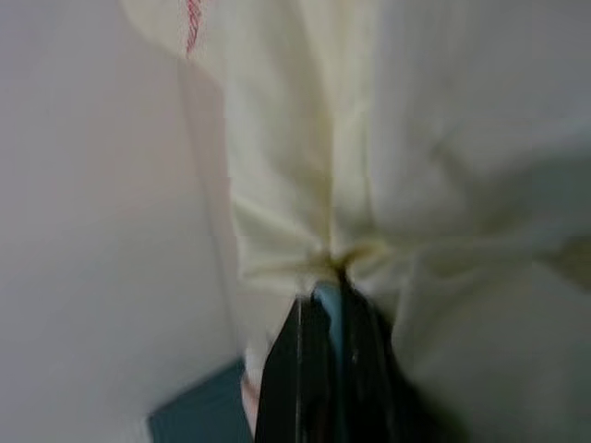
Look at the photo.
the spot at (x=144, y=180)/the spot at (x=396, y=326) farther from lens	spot at (x=144, y=180)
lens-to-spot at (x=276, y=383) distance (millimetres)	69
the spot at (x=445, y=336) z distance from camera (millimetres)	68
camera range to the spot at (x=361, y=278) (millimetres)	81
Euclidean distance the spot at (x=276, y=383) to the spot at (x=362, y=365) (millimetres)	16
